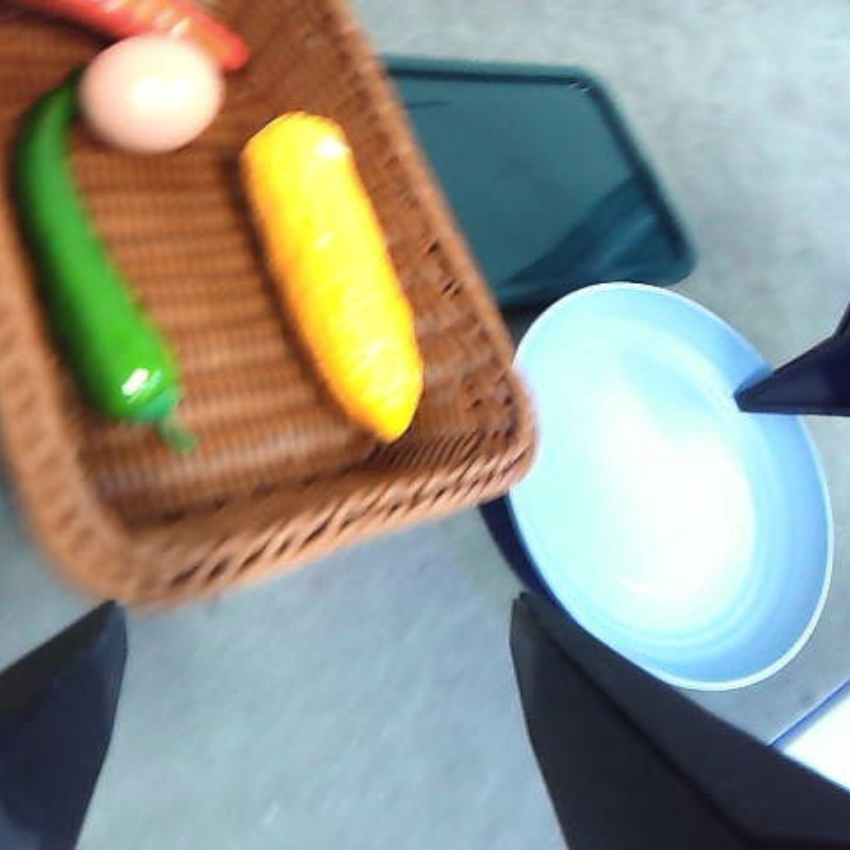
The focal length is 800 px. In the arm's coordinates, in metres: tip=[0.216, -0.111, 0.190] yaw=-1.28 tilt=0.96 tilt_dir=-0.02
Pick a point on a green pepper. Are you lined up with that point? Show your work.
Green pepper: at (87, 285)
Where the gripper would land if it went straight down: (110, 776)
Gap right in the picture ≈ -0.038 m
Gap up in the picture ≈ 0.150 m
Picture right, in the arm's axes = (cos(yaw), sin(yaw)) = (cos(-1.28), sin(-1.28)) = (0.287, -0.958)
Picture up, in the arm's axes = (-sin(yaw), cos(yaw)) = (0.958, 0.287)
Move = gap right × picture right + gap up × picture up = -0.038 × (0.287, -0.958) + 0.150 × (0.958, 0.287) = (0.133, 0.079) m
New position = tip + move = (0.216, -0.111) + (0.133, 0.079) = (0.349, -0.032) m
Length of the move = √(0.133² + 0.079²) = 0.155 m
Lined up (within 0.02 m)? 0.155 ≥ 0.02, so no
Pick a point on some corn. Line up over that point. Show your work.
Corn: at (330, 270)
Where the gripper would land if it went straight down: (110, 776)
Gap right in the picture ≈ 0.050 m
Gap up in the picture ≈ 0.178 m
Picture right, in the arm's axes = (cos(yaw), sin(yaw)) = (cos(-1.28), sin(-1.28)) = (0.287, -0.958)
Picture up, in the arm's axes = (-sin(yaw), cos(yaw)) = (0.958, 0.287)
Move = gap right × picture right + gap up × picture up = 0.050 × (0.287, -0.958) + 0.178 × (0.958, 0.287) = (0.185, 0.003) m
New position = tip + move = (0.216, -0.111) + (0.185, 0.003) = (0.401, -0.108) m
Length of the move = √(0.185² + 0.003²) = 0.185 m
Lined up to begin with (within 0.02 m)? 0.185 ≥ 0.02, so no
